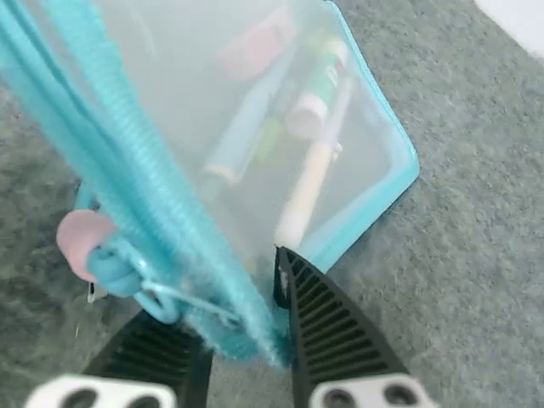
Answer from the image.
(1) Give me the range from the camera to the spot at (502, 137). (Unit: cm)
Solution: 25.6 cm
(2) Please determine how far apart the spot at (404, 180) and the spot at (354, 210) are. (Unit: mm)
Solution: 39 mm
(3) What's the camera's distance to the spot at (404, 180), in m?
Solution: 0.224 m
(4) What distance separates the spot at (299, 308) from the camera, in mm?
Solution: 104 mm
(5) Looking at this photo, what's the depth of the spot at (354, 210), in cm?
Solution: 20.9 cm
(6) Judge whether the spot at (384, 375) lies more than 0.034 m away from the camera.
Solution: yes
